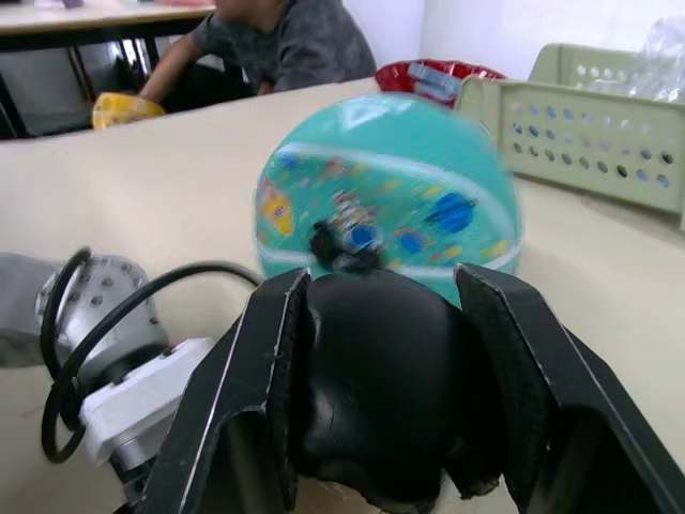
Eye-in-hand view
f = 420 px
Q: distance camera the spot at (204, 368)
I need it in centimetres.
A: 6.3 cm.
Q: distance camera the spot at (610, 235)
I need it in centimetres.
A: 40.8 cm.
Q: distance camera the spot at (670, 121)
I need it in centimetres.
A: 38.0 cm.
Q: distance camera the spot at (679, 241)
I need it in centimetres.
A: 39.7 cm.
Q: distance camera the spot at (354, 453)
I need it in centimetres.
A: 6.3 cm.
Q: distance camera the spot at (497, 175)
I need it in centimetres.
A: 23.2 cm.
